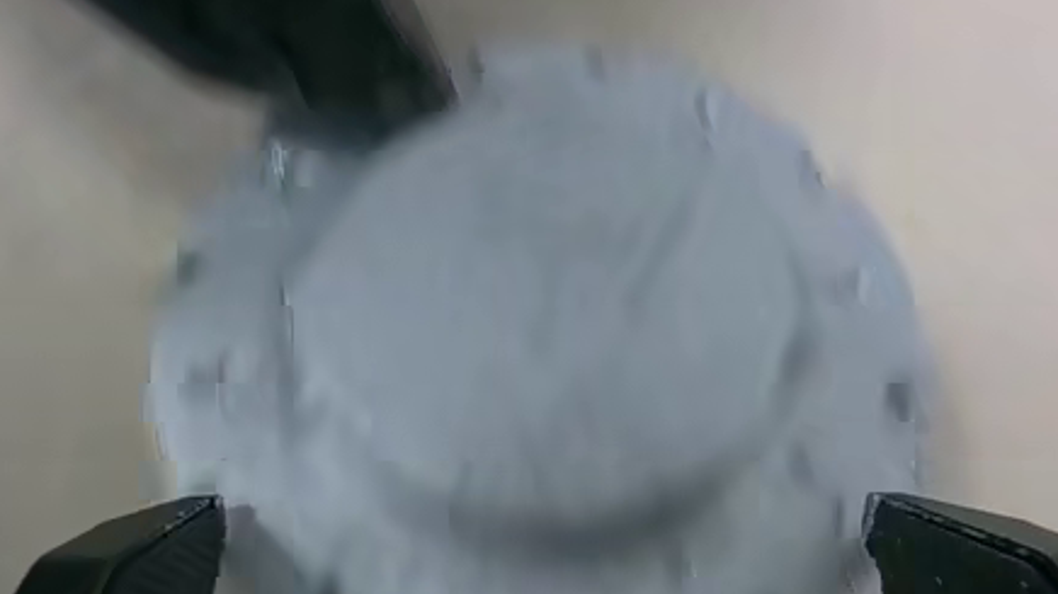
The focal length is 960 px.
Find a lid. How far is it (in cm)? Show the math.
Position in the image: (556, 326)
Edge pixels: (233, 529), (891, 248)
Size in the image = √((891 - 233)² + (529 - 248)²) = 715 px
Actual size ≈ 8.2 cm
Distance from the camera = focal length × actual size / size in the image = 960 × 8.2 / 715 = 11.0 cm
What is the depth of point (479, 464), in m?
0.099
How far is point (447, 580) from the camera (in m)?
0.097
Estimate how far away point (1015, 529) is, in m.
0.081
